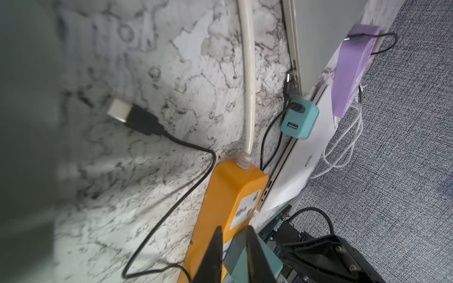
Prompt: Left or right of the gripper: the purple power strip?
Response: Right, judging by the image.

Prompt: distance from camera to the purple power strip (centimetres)?
Response: 21.8 cm.

Prompt: Vertically, in the tool's frame, how far is it from the tool tip's line to the purple power strip (centimetres)?
Response: 9.8 cm up in the wrist view.

